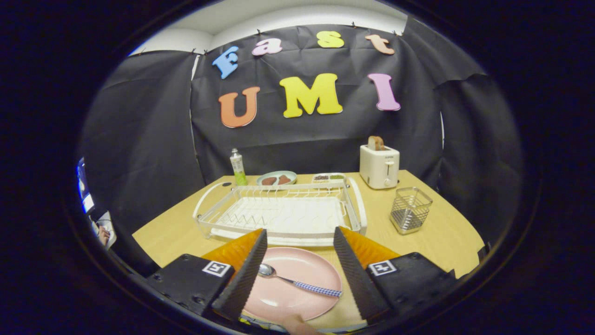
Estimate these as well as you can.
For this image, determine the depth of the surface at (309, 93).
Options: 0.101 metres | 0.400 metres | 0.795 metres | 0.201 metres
0.795 metres
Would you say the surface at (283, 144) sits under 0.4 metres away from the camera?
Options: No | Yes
No
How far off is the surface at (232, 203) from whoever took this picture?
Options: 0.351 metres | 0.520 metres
0.520 metres
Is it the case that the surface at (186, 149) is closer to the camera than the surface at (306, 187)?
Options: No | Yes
No
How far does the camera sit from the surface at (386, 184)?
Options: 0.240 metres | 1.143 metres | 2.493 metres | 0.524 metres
0.524 metres
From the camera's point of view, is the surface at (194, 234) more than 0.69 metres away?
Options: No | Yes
No
